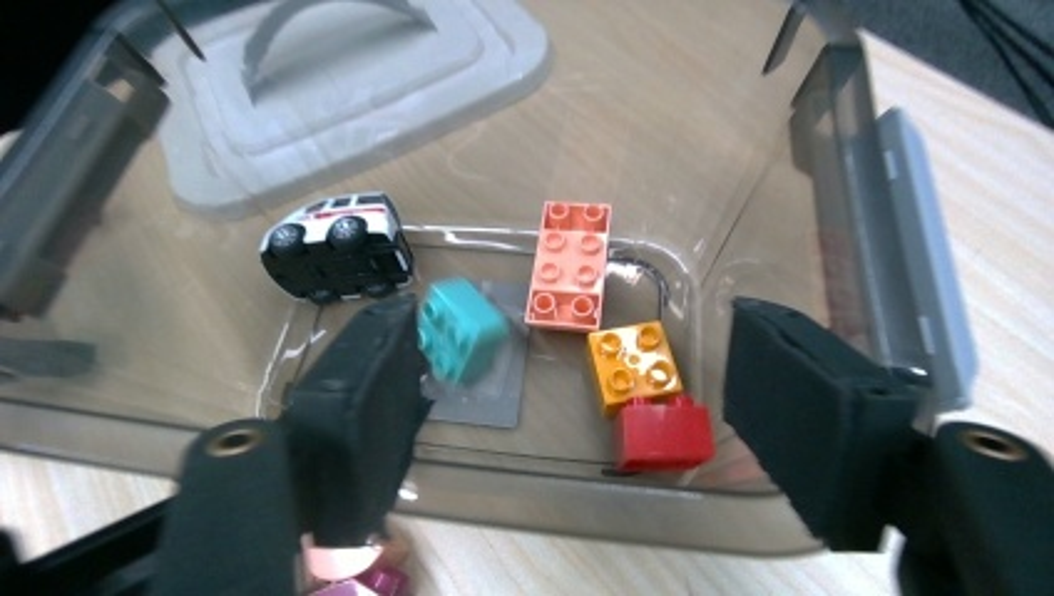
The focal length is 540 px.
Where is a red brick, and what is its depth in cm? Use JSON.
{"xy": [667, 435], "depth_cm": 19.1}
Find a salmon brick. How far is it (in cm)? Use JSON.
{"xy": [570, 264], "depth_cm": 24.1}
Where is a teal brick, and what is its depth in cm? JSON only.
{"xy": [461, 334], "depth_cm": 23.1}
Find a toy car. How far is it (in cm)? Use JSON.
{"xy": [336, 247], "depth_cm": 23.3}
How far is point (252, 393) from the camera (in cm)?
25.3
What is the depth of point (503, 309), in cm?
25.8
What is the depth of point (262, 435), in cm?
6.6
